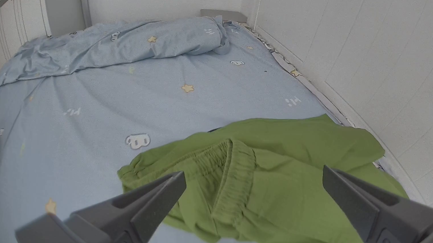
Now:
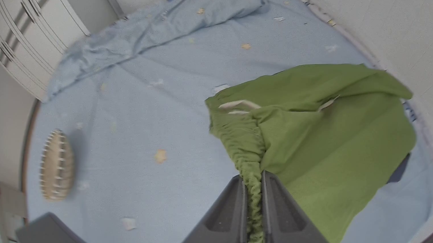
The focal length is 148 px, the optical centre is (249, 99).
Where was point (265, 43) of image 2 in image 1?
[212, 88]
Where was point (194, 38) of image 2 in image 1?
[135, 67]
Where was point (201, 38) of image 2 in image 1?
[142, 69]
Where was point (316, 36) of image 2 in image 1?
[276, 86]
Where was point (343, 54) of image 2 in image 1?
[306, 109]
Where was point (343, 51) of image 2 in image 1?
[306, 106]
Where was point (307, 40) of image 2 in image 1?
[264, 90]
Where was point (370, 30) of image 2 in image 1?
[338, 83]
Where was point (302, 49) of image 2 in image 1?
[256, 100]
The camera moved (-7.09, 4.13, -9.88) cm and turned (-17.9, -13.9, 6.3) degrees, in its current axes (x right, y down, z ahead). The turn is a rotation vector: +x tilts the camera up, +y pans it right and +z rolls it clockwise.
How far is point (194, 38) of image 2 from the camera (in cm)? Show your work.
Same point in image 1: (135, 67)
Lens distortion: too large to triangulate
Estimated depth ≈ 54.5 cm
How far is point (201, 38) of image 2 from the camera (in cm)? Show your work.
Same point in image 1: (142, 69)
Lens distortion: too large to triangulate
Estimated depth ≈ 53.9 cm
